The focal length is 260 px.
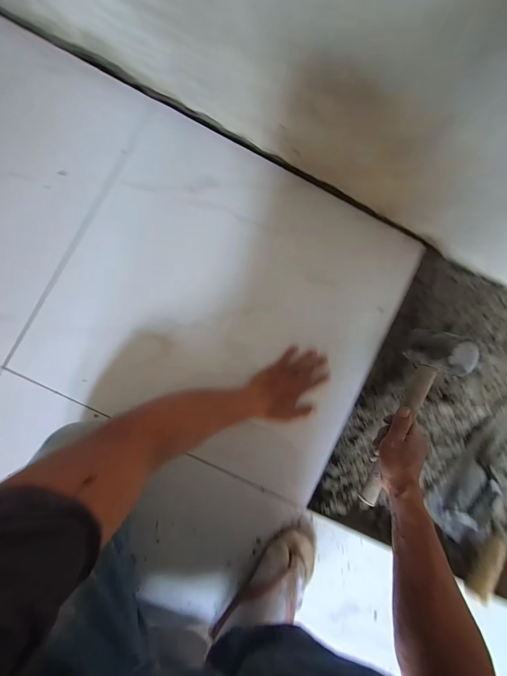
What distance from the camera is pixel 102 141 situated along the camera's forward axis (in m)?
0.494

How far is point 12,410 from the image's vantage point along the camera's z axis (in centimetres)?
47.2

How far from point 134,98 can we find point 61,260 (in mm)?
342

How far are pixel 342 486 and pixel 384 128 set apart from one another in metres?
0.607

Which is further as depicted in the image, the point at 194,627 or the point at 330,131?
the point at 194,627

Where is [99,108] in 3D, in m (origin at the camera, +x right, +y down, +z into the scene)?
(-0.289, -0.430, 0.494)

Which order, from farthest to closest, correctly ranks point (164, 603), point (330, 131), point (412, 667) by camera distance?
point (164, 603) > point (330, 131) > point (412, 667)

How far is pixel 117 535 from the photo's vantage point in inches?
14.03

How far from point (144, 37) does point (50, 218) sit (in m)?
0.329

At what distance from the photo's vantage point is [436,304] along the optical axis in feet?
1.819

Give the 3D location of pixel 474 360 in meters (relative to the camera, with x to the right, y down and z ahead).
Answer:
(0.326, 0.033, 0.388)

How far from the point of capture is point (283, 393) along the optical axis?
463mm

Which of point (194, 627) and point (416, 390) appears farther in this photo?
point (194, 627)

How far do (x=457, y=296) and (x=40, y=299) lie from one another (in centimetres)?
80.3

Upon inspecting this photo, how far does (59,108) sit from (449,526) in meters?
1.130

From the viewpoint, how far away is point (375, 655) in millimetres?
491

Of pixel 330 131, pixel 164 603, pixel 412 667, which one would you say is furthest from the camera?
pixel 164 603

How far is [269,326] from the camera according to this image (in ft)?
2.855

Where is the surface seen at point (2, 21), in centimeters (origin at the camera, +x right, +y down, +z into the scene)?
(-46.9, -59.2, 49.3)

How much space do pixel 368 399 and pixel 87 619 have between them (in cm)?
51.6

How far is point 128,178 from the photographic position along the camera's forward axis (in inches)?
19.62

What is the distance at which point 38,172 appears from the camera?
0.484 metres
